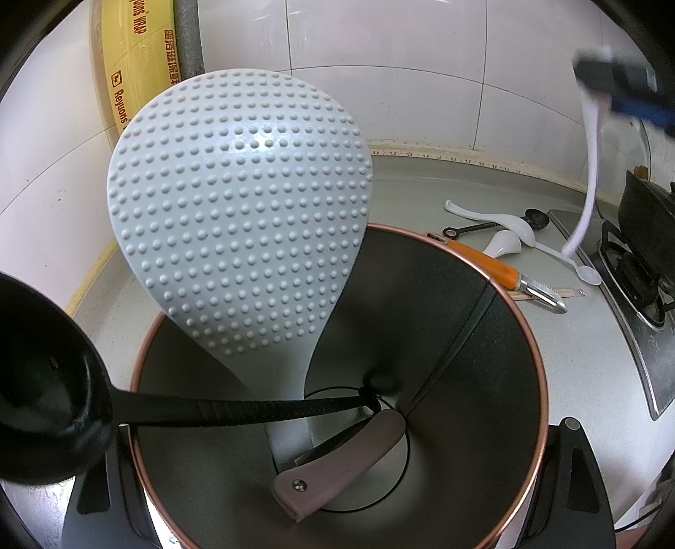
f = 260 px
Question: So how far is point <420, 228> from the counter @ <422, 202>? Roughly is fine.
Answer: 0.09m

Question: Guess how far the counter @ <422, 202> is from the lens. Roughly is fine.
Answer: 0.47m

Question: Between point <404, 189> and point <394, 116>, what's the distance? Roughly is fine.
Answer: 0.15m

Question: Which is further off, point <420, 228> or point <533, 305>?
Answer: point <420, 228>

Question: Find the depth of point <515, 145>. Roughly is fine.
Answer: 0.38m

